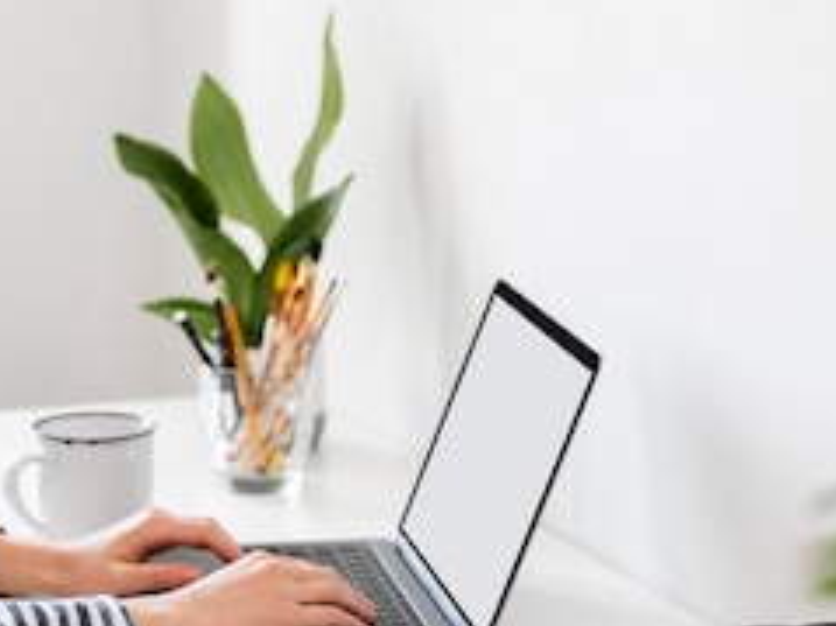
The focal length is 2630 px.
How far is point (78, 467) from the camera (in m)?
1.925
